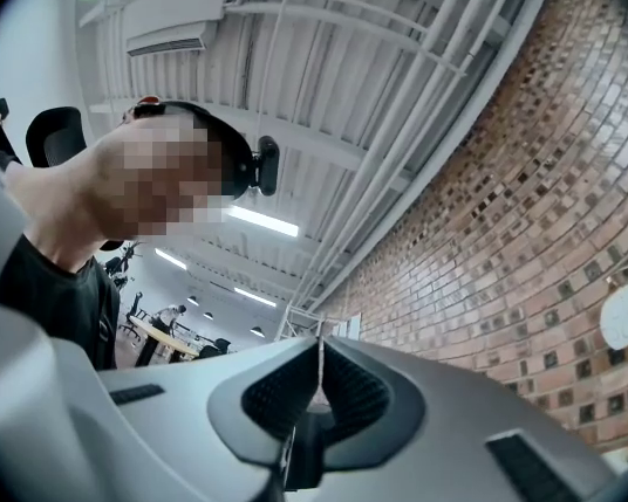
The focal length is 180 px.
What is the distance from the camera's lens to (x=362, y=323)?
1525 millimetres

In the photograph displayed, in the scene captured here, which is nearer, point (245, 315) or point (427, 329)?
point (427, 329)

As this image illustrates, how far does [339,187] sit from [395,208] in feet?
2.535

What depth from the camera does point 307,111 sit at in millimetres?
1521

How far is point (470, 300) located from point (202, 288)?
232.53 inches

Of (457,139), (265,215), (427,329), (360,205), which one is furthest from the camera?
(265,215)

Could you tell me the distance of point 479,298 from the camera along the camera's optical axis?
21.88 inches

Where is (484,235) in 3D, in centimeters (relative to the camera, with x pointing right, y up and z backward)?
(78.7, 6.3, -61.5)

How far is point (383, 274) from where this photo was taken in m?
1.497

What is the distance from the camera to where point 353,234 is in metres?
2.057

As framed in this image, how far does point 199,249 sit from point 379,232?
4.033m

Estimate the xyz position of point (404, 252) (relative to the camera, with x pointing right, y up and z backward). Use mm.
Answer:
(712, -13, -1287)

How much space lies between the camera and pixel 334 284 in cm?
296.5

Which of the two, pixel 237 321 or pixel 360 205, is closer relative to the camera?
pixel 360 205

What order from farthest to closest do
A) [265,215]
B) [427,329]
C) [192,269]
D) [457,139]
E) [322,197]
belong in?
[192,269] → [322,197] → [265,215] → [457,139] → [427,329]

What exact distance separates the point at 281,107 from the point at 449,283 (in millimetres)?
2129

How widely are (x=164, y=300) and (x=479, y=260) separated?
21.751ft

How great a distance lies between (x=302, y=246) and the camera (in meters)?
2.902

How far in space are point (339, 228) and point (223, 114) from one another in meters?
1.942

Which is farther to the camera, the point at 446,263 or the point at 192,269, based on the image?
the point at 192,269

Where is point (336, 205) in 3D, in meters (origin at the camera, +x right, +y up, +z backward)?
(0.307, 0.618, -2.316)

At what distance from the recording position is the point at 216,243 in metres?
3.937

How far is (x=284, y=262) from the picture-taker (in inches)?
149.95
